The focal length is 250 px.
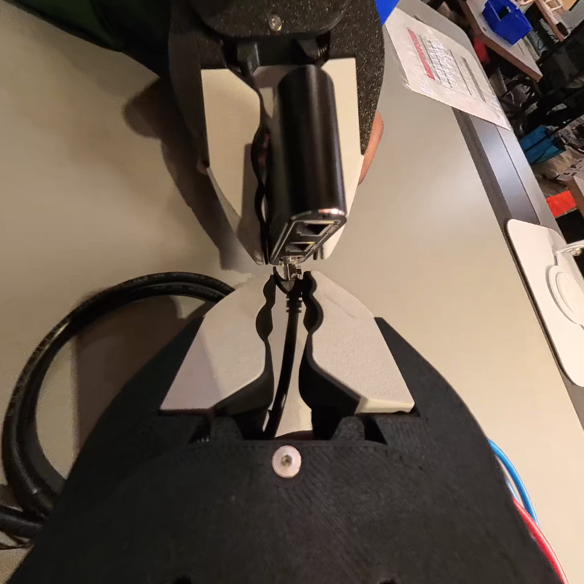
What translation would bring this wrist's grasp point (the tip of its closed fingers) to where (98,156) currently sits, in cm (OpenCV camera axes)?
(-12.2, -7.8, 1.2)

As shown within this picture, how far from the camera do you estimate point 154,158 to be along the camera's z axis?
0.170 m

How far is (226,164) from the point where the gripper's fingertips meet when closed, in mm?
67

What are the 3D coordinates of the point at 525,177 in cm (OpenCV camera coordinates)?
(41.6, -20.4, 43.6)

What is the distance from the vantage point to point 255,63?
119 mm

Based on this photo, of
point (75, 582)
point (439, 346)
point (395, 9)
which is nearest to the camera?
point (75, 582)

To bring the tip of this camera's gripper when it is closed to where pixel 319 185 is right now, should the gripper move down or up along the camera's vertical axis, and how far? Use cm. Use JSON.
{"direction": "up", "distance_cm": 2.6}

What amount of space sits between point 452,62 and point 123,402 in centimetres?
70.9

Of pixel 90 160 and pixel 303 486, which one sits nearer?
pixel 303 486

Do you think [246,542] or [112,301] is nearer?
[246,542]

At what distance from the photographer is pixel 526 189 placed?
418 millimetres

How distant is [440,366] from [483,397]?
0.179ft

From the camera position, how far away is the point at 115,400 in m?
0.065

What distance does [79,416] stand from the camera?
115 mm

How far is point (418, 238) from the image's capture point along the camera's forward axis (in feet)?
0.853

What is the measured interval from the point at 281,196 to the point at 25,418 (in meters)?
0.141

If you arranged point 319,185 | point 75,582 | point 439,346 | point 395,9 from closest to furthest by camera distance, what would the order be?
point 75,582
point 319,185
point 439,346
point 395,9

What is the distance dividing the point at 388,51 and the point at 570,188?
143.6cm

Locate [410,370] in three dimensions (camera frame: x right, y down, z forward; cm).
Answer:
(3.5, 2.4, 7.3)

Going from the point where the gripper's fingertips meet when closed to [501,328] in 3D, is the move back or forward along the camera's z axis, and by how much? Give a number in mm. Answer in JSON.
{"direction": "forward", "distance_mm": 122}

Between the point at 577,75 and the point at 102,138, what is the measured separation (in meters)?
4.113

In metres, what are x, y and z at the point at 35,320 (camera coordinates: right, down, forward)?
(-0.125, 0.014, 0.119)

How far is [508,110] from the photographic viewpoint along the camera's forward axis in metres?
3.160

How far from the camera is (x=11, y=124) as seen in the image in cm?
14.2

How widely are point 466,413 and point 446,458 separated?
0.048 ft

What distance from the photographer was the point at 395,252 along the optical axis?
0.239 m

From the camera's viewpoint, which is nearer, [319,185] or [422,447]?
[422,447]
